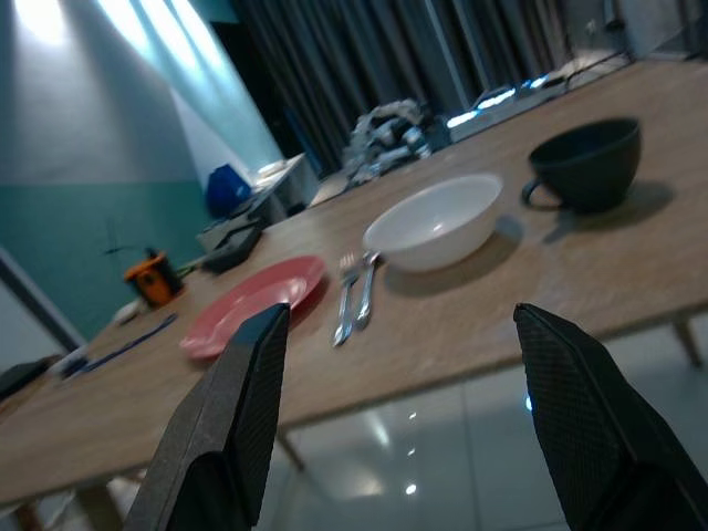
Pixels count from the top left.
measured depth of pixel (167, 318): 34.2in
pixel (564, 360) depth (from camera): 3.2in
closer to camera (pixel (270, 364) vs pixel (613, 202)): Pixel (270, 364)
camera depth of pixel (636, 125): 14.7in
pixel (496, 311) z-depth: 13.9in
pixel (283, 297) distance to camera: 24.2in
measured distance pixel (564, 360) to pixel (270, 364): 2.1in
